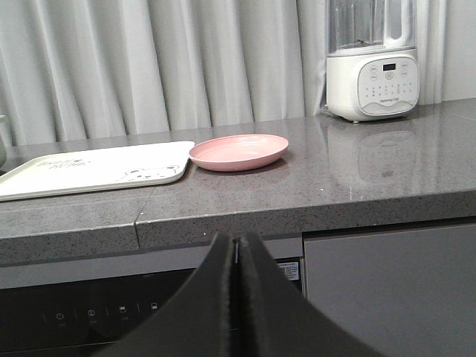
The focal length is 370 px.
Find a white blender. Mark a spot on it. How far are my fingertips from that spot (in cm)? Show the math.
Where the fingertips would meet: at (237, 258), depth ≈ 12.0 cm
White blender: at (372, 66), depth ≈ 86.3 cm
Ahead = object depth - fingertip depth = 86.3 - 12.0 = 74.3 cm
Right of the fingertips ≈ 31.5 cm
Down from the fingertips ≈ -26.4 cm
Straight-line distance = √(ahead² + right² + down²) = √(74.3² + 31.5² + (-26.4)²) = 84.9 cm
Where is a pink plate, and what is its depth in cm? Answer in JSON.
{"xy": [236, 152], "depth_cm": 76.3}
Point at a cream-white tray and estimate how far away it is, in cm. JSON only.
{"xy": [152, 163], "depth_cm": 75.8}
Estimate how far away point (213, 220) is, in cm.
50.3
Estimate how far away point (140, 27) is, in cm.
102.5
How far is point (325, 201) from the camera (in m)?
0.507
